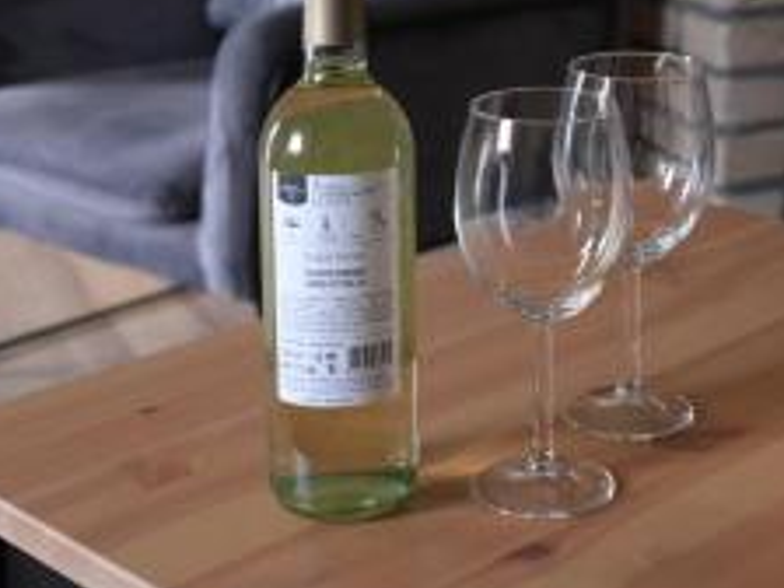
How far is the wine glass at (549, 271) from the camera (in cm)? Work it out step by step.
Edge pixels: (541, 86), (541, 517)
Physical span ≈ 22.8 cm
Span in the image = 517 − 86 = 431 px
Focal length ≈ 1720 px
Depth = focal length × physical span / span in the image = 1720 × 22.8 / 431 = 91.0 cm
